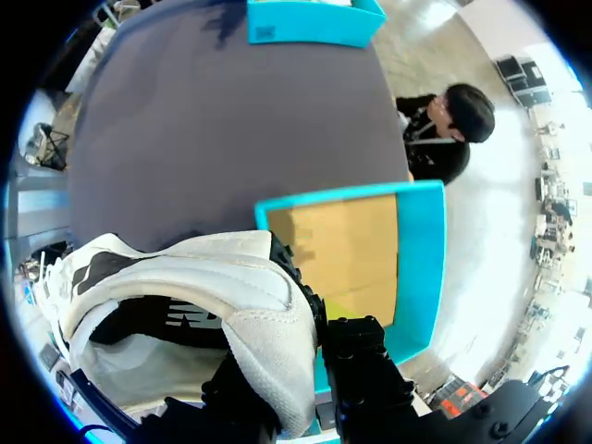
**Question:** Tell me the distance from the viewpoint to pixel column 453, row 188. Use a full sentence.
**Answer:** The distance between the lens and pixel column 453, row 188 is 143.2 cm.

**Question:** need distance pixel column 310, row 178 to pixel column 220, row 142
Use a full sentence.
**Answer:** The 3D distance between pixel column 310, row 178 and pixel column 220, row 142 comes to 19.0 cm.

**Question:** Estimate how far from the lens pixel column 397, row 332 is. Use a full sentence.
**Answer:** The camera is separated from pixel column 397, row 332 by 41.2 cm.

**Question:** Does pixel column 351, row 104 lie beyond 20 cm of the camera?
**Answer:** yes

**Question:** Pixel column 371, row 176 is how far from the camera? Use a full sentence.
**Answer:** The range from the camera to pixel column 371, row 176 is 39.0 cm.

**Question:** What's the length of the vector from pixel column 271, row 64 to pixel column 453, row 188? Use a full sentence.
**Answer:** The real-world distance between pixel column 271, row 64 and pixel column 453, row 188 is approximately 182.1 cm.

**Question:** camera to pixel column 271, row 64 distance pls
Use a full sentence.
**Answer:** Pixel column 271, row 64 lies at roughly 31.3 cm from the camera.

